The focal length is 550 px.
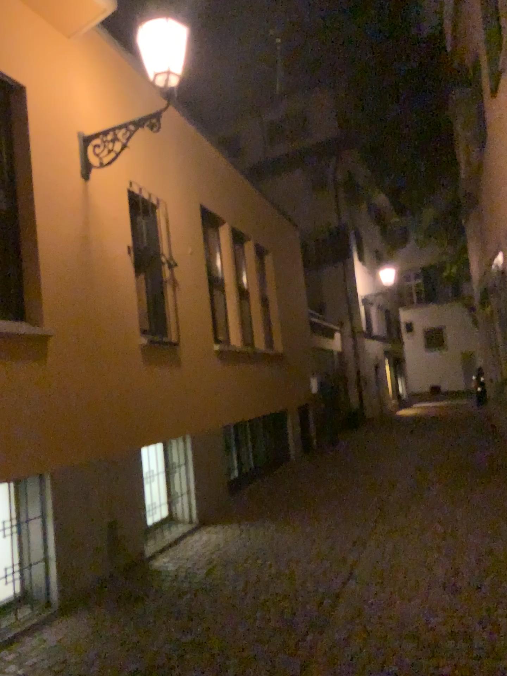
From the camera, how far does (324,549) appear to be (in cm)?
488

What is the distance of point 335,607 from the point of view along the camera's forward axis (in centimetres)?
370

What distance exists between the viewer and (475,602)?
3.48m

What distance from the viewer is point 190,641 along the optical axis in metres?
3.49

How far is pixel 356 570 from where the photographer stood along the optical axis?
4367 mm

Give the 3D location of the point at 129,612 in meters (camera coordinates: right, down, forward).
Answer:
(-0.85, 1.94, 3.82)

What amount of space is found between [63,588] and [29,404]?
142 cm

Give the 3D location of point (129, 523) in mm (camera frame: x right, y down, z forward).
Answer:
(-1102, 1723, 4965)

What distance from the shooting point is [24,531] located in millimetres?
3965

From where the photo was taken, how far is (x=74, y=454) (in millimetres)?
4418

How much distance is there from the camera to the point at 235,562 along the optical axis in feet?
15.1

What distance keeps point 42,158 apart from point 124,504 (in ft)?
10.1

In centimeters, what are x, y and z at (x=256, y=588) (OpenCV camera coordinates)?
(3, 187, 401)

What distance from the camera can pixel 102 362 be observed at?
4898 mm

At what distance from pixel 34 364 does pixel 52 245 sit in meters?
1.04
